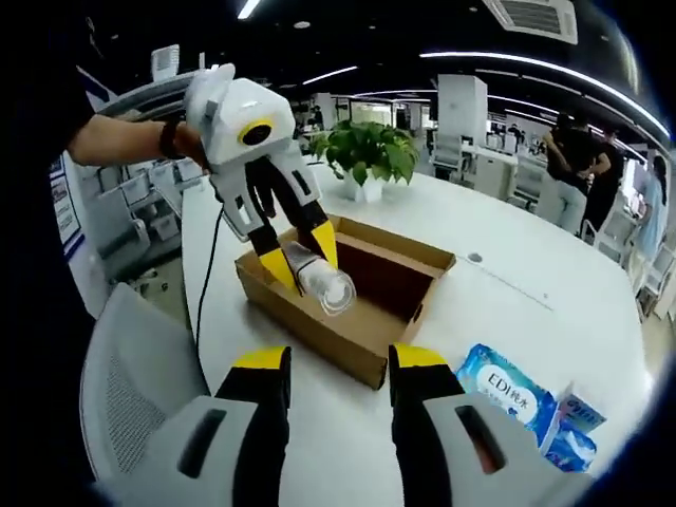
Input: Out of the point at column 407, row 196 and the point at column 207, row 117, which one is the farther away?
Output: The point at column 407, row 196.
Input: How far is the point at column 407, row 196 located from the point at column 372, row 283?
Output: 54.4 centimetres.
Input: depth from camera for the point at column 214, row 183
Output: 16.6 centimetres.
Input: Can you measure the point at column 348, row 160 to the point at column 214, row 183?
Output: 55.6 centimetres.
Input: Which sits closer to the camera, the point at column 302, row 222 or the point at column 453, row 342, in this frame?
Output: The point at column 302, row 222.
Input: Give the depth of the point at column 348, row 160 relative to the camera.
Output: 65.7 centimetres.
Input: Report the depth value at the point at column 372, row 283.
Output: 38.5 centimetres.
